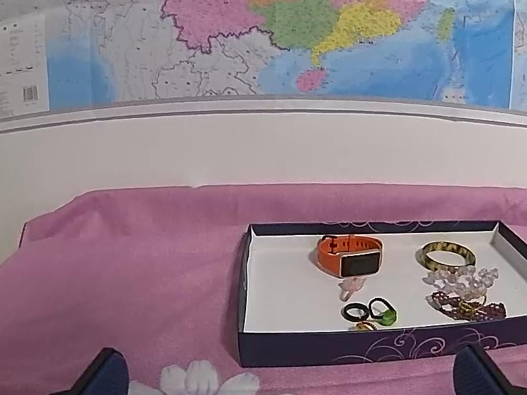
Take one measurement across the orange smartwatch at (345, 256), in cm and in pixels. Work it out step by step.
Actual size ≈ 6.3 cm
Endpoints: (316, 256), (381, 256)
Size in the image = 381 - 316 = 65 px
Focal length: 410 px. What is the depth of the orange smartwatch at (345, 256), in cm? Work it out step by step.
Depth = focal length · actual size / size in the image = 410 · 6.3 / 65 = 39.7 cm
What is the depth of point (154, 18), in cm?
43.1
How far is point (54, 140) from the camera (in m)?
0.488
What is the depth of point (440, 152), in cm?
50.9
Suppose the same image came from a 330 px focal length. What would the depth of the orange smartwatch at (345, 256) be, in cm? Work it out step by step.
Depth = focal length · actual size / size in the image = 330 · 6.3 / 65 = 32.0 cm
